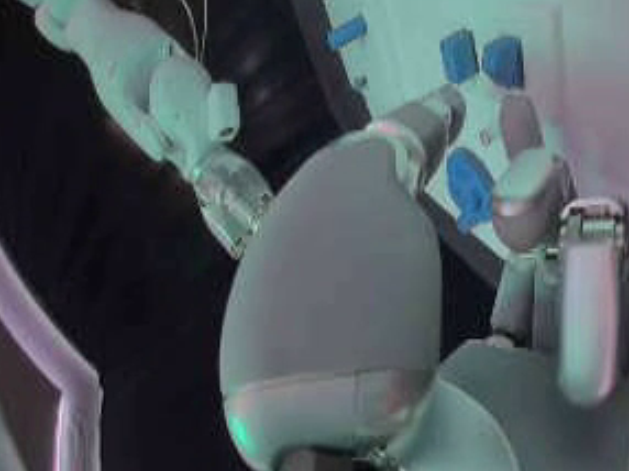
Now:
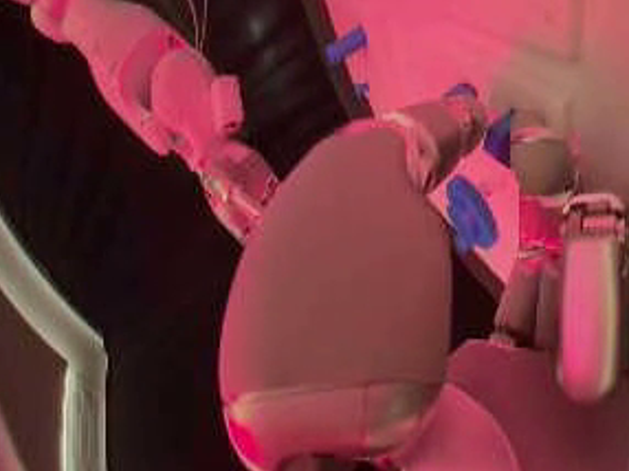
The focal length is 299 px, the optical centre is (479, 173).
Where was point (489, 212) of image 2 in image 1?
[489, 177]
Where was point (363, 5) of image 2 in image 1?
out of view
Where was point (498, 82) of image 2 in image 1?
[490, 22]
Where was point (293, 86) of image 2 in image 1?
[288, 115]
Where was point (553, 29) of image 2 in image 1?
out of view
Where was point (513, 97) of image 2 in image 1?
[504, 32]
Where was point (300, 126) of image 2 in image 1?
[294, 155]
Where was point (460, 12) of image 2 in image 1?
out of view
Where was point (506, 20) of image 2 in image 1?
out of view
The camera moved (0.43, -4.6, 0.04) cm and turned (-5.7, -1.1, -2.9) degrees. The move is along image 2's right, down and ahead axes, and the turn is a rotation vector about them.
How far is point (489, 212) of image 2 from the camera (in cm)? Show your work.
In image 1: (489, 177)
Lens distortion: too large to triangulate
Depth by eye ~ 23.7 cm
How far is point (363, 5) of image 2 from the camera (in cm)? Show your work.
In image 1: out of view, so can't triangulate
Depth by eye ~ 23.9 cm
